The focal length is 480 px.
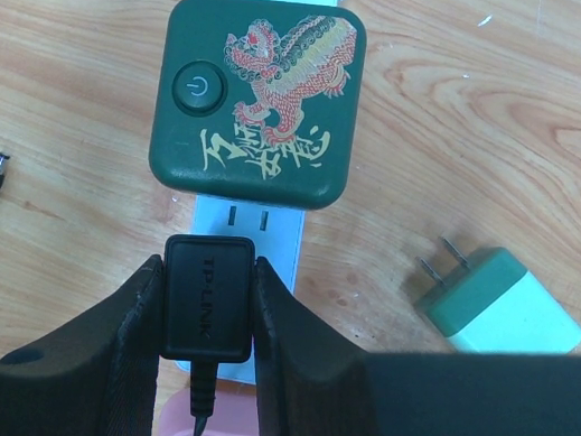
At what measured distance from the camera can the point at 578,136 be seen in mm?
226

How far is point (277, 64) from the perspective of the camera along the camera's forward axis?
13.1 cm

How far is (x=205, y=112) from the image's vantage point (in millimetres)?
132

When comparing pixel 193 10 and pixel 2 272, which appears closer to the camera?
pixel 193 10

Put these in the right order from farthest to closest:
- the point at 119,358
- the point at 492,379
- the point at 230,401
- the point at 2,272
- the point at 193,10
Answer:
the point at 2,272 → the point at 230,401 → the point at 193,10 → the point at 119,358 → the point at 492,379

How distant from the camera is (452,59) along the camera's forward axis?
0.224 metres

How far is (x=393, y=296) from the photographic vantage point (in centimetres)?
22.2

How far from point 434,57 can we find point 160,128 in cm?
14.4

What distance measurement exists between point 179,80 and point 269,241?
8.1 cm

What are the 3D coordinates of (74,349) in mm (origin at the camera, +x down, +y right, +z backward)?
(22, -36, -77)

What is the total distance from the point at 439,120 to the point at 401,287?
7.6 cm

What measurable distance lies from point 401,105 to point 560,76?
0.070m

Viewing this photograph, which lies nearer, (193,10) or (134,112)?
(193,10)

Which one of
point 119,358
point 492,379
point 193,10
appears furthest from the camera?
point 193,10

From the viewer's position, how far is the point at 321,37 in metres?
0.131

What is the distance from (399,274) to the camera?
222mm

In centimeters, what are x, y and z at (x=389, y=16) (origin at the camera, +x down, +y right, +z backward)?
(-9.1, 4.4, -22.2)

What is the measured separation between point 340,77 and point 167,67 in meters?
0.048

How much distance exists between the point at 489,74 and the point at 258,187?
144 millimetres

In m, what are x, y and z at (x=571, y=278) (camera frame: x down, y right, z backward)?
(0.026, 0.121, -0.226)

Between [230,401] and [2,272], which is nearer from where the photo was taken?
[230,401]

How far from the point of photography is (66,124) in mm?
214

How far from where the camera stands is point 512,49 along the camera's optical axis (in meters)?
0.225
